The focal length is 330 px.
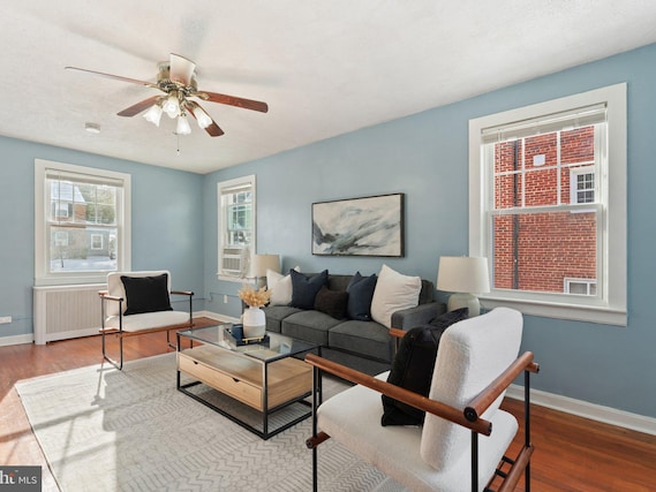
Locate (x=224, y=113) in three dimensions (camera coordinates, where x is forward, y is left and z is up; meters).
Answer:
(3.42, 1.07, 1.36)

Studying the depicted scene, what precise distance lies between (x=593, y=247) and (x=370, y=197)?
6.72 ft

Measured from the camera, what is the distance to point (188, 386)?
2.93 metres

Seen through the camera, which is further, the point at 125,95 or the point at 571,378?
the point at 125,95

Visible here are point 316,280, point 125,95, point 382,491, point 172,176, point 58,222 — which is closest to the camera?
point 382,491

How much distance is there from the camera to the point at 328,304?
344 centimetres

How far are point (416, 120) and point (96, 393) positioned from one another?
3.86 metres

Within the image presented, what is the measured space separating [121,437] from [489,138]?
3.62 m

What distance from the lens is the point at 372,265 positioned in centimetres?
376

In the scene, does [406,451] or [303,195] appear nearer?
[406,451]

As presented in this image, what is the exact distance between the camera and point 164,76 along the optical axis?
2.50 meters

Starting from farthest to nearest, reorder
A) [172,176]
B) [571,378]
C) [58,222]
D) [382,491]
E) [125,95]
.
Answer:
1. [172,176]
2. [58,222]
3. [125,95]
4. [571,378]
5. [382,491]

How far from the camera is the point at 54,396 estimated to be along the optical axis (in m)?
2.74

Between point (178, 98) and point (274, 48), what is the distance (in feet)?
2.78

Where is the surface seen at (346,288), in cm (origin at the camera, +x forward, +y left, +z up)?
(367, -21, -47)

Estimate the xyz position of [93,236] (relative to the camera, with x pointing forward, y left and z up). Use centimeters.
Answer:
(493, 345, 14)

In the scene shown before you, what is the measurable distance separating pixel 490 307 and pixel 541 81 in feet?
6.22

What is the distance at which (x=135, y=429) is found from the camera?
2.26m

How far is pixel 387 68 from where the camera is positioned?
2.54 meters

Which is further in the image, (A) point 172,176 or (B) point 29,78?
(A) point 172,176

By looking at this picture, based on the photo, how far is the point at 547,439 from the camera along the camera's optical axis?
2132 millimetres

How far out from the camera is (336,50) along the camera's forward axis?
2.31m

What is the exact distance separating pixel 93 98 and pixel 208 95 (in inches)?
57.0
